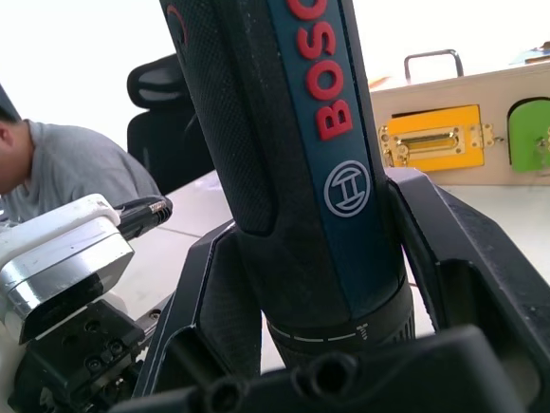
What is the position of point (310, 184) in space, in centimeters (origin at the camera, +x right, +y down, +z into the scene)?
(0.6, -0.4, 6.5)

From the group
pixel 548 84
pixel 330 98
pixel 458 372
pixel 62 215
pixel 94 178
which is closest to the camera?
pixel 458 372

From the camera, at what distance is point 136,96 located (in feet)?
3.177

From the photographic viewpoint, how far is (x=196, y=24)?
60 mm

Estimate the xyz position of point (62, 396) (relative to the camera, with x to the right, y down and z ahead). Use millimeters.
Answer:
(-86, 77, 154)

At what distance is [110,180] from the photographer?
0.876 m

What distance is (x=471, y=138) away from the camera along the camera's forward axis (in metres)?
0.395

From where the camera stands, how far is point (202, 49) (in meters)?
0.062

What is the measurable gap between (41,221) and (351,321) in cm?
10.3

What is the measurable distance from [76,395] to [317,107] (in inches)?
6.13

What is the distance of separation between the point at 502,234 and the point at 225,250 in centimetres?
5.3

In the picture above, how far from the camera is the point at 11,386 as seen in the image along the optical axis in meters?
0.158

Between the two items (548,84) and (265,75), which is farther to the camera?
(548,84)

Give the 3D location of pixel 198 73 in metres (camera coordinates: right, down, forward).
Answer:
(-0.013, -0.023, 0.065)

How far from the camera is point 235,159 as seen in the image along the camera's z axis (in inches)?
2.70

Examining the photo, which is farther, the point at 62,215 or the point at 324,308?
the point at 62,215

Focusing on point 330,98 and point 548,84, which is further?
point 548,84

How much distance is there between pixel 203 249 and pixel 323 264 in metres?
0.027

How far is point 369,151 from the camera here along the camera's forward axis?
7.0cm

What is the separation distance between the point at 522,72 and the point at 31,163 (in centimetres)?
97.5

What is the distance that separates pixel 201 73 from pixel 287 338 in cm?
5.8

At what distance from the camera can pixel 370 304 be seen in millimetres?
78

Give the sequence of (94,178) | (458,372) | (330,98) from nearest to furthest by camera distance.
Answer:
(458,372)
(330,98)
(94,178)
